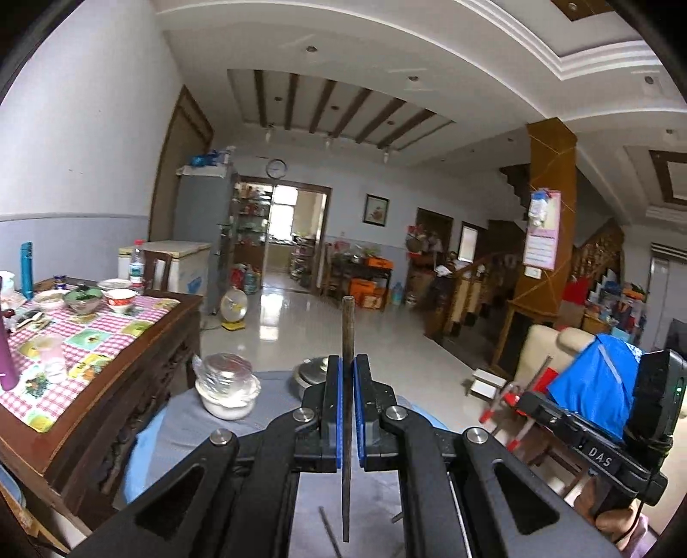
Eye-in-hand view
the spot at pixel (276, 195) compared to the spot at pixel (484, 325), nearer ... spot at pixel (484, 325)
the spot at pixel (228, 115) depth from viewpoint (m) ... 2.9
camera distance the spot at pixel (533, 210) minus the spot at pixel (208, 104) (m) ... -0.6
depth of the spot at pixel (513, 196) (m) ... 4.5
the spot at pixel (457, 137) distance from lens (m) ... 2.8
